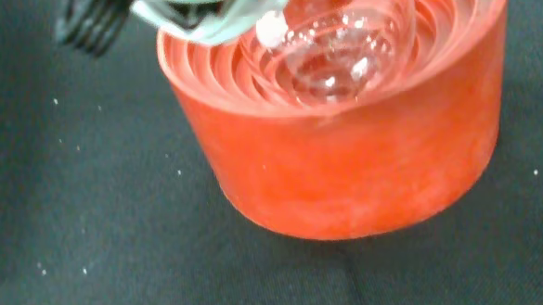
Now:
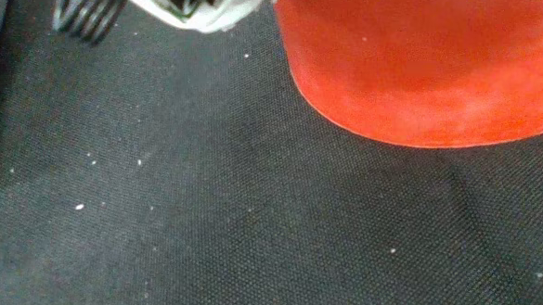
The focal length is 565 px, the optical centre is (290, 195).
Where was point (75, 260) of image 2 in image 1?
out of view
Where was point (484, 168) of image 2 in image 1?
[374, 257]
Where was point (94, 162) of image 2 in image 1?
[44, 272]
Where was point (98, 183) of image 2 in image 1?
[49, 291]
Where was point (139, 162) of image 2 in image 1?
[85, 271]
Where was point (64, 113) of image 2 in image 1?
[16, 229]
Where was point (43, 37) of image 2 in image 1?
out of view
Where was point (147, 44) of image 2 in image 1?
[89, 158]
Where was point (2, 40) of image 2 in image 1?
out of view
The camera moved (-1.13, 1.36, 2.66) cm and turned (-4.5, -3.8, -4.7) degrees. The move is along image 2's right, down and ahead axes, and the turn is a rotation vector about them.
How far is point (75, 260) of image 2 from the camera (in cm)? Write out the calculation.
Same point in image 1: out of view, so can't triangulate
Depth ≈ 13.6 cm
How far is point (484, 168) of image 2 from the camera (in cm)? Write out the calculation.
Same point in image 1: (374, 257)
Lens distortion: small
With the camera's turn undone = (374, 257) rotated by (4.5, 3.8, 4.7) degrees = (408, 221)
Disparity in x = 408 - 484 = -76 px
Pixels from centre = 408 - 290 = 118 px
Depth = (focal length × move right - pixels from centre × move ahead) / disparity = (565 × (-1.13) - 118 × 2.66) / (-76) = (-638.45 - 313.88) / (-76) = -952.33 / (-76) = 12.5 cm
